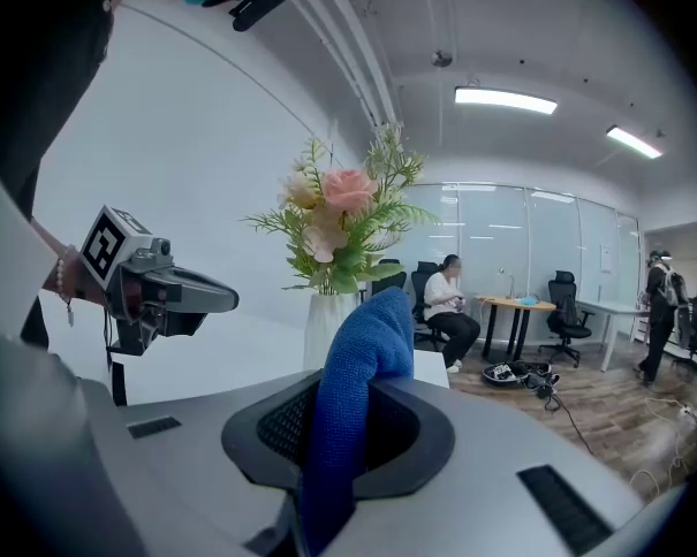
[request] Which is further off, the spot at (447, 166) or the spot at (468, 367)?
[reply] the spot at (447, 166)
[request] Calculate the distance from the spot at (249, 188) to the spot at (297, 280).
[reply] 0.71 meters
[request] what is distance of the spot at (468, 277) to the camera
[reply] 2.37 meters
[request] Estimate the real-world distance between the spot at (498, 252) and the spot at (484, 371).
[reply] 1.79 meters
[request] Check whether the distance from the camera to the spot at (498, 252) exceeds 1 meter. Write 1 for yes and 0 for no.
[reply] 1
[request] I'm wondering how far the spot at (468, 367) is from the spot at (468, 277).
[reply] 1.35 meters
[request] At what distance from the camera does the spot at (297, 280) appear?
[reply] 1.30 meters
